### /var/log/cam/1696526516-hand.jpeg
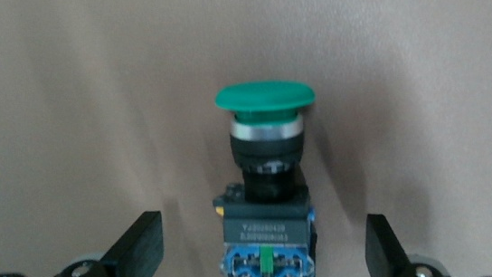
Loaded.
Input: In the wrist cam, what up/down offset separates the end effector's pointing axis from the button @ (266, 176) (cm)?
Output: up 3.4 centimeters
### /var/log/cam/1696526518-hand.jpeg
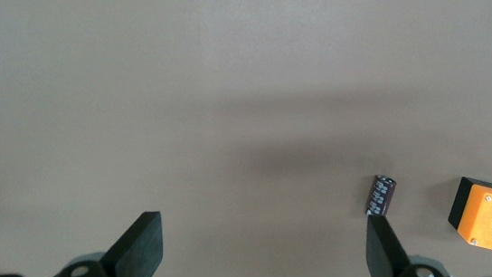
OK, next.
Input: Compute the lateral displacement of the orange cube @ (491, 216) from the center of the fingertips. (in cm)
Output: right 29.0 centimeters
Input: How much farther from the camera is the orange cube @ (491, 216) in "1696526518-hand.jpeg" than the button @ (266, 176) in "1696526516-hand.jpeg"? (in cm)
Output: 34.9 centimeters
